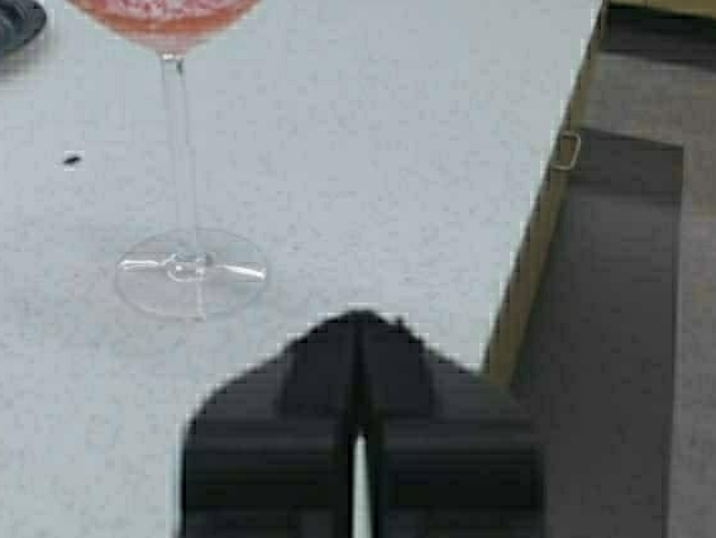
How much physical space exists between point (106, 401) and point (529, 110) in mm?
359

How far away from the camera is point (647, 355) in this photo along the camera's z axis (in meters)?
1.69

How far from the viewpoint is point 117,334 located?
360 millimetres

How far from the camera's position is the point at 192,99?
1.843 feet

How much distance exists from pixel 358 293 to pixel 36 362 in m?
0.14

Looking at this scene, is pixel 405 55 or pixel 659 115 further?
pixel 659 115

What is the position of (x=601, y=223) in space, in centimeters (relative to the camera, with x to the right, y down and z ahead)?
(61.1, -11.4, 209.6)

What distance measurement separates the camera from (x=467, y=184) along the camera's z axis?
481 mm

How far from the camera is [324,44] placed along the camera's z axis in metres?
0.65

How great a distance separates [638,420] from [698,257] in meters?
0.63

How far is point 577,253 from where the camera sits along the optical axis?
1.98 meters

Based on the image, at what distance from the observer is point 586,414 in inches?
60.80

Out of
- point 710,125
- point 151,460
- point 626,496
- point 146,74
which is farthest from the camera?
point 710,125

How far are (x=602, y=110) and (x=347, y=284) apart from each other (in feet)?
8.00

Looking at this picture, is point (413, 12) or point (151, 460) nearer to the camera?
point (151, 460)

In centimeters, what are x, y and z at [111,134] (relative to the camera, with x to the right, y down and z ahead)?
(-14.9, -8.1, 51.4)

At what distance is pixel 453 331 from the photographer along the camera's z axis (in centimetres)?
37.1

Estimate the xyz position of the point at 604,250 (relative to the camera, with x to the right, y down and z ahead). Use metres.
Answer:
(0.590, -0.046, 2.000)

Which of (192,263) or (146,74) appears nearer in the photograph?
(192,263)

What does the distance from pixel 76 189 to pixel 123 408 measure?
6.99 inches

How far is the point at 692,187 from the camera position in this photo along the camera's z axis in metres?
2.27

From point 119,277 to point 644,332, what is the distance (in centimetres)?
154.1

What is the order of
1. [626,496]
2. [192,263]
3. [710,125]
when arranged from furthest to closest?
[710,125] > [626,496] > [192,263]
